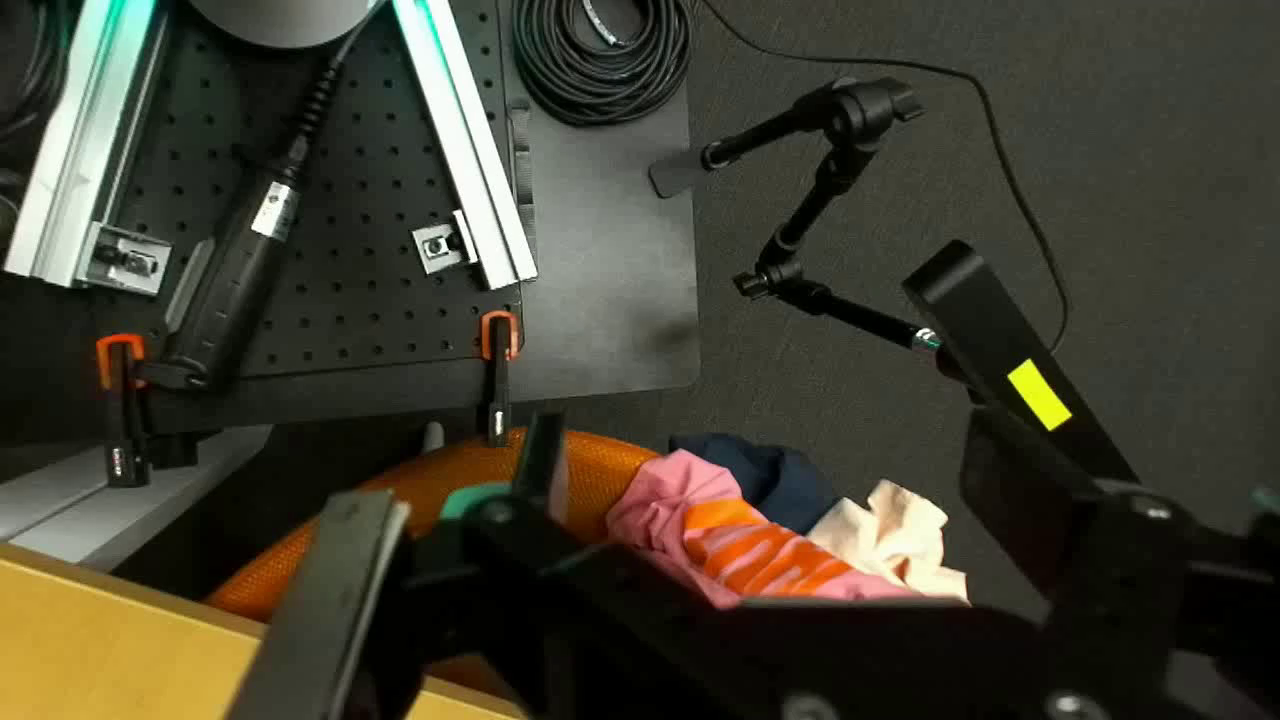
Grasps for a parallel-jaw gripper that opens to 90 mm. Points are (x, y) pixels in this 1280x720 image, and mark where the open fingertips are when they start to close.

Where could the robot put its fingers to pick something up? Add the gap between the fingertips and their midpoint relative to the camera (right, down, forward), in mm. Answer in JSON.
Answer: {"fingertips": [[471, 376], [518, 376]], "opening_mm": 37, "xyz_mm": [-118, 14, 598]}

